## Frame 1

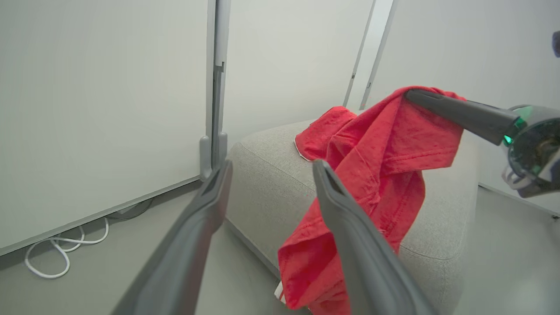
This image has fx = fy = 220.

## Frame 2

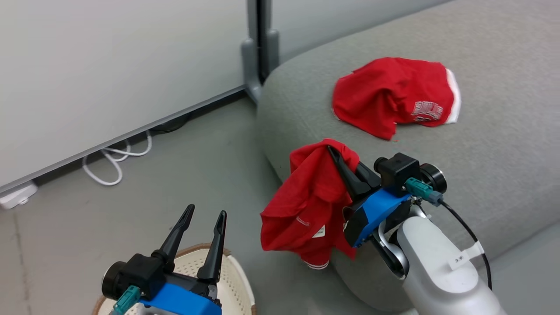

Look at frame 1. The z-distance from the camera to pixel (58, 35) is 39.7 cm.
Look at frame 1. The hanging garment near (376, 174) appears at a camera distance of 17.1 cm.
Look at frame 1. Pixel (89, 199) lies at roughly 55.9 cm from the camera.
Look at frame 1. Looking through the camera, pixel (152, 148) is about 64.3 cm away.
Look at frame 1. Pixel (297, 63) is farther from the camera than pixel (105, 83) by 49.0 cm.
